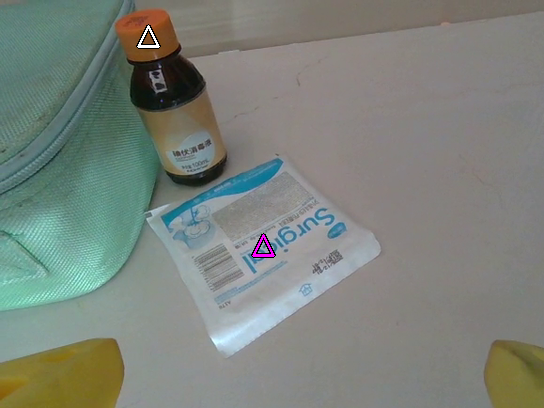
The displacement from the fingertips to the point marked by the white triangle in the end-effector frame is 7.8 cm left, 7.5 cm up and 13.7 cm forward.
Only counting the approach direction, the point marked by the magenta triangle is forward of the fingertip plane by 10.9 cm.
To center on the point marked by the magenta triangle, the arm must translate left.
